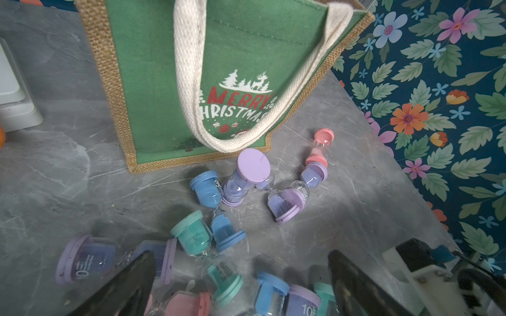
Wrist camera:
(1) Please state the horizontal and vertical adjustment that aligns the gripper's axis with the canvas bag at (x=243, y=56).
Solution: 0.1cm left, 9.3cm up
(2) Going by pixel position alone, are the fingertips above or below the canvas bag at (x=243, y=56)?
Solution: below
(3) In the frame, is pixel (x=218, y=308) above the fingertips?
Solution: no
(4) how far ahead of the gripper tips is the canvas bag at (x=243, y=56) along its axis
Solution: 10.9cm
